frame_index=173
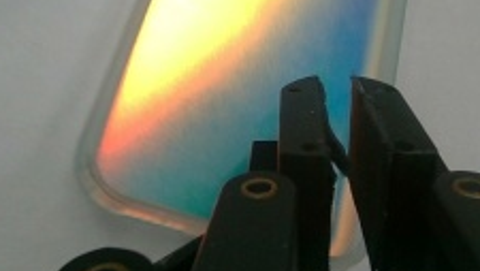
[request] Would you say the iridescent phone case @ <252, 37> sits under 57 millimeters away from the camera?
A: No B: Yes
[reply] A
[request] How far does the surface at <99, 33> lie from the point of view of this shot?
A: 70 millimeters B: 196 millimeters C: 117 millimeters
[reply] C
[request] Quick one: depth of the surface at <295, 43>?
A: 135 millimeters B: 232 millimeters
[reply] A
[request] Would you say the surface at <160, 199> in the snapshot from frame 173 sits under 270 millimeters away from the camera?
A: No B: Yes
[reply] B
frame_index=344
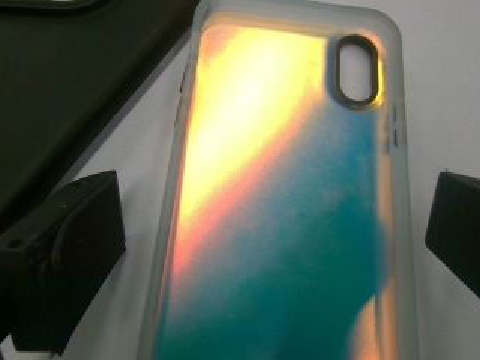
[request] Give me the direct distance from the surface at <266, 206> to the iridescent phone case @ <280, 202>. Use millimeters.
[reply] 5 millimeters
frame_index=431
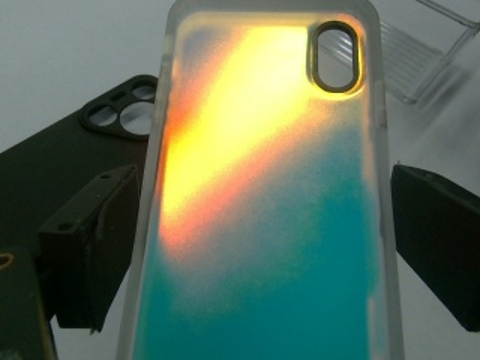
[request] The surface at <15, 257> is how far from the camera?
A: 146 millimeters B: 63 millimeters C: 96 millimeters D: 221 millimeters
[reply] B
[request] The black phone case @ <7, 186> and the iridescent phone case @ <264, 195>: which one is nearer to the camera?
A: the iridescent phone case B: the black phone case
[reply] A
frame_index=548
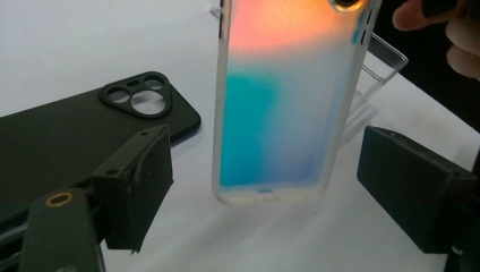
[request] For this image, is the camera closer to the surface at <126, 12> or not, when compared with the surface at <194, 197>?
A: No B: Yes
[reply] A
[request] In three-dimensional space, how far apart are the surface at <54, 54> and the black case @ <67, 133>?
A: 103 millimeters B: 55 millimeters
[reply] A
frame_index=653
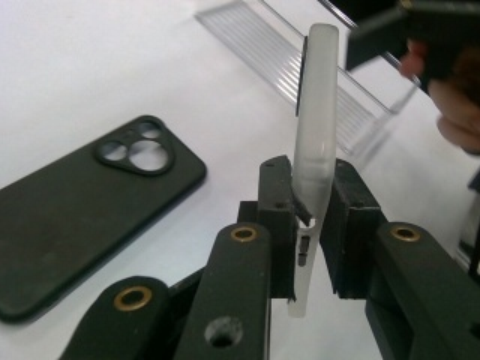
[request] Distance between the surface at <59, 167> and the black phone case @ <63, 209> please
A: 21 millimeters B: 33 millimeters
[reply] B
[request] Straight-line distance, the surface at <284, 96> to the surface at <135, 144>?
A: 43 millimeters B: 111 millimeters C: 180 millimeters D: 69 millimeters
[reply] C
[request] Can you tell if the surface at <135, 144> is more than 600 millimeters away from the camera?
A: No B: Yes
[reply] A
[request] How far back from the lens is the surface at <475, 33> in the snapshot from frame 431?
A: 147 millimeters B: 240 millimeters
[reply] B
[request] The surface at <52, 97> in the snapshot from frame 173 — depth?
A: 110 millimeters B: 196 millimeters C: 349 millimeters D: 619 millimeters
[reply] A
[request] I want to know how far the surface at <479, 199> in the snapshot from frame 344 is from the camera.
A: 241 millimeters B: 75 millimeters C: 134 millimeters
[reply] B
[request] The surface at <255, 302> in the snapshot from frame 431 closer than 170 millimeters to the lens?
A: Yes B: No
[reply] A
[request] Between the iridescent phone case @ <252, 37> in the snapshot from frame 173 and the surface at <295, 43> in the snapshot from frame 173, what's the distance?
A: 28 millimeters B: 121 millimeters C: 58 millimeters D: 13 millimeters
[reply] D
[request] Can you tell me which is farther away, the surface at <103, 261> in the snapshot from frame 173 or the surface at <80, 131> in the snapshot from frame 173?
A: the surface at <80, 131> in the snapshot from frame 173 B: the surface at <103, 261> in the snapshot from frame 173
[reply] A
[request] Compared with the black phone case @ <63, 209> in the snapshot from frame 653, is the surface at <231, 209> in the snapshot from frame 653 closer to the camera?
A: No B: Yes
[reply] A
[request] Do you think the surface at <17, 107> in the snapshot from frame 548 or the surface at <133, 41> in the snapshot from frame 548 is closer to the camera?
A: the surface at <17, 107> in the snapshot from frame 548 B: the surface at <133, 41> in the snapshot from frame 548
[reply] A
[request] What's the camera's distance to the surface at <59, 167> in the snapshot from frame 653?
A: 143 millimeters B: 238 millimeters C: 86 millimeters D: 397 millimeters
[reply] B
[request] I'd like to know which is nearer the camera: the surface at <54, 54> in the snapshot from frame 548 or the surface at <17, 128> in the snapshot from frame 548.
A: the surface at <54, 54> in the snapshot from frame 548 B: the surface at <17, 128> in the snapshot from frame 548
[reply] B
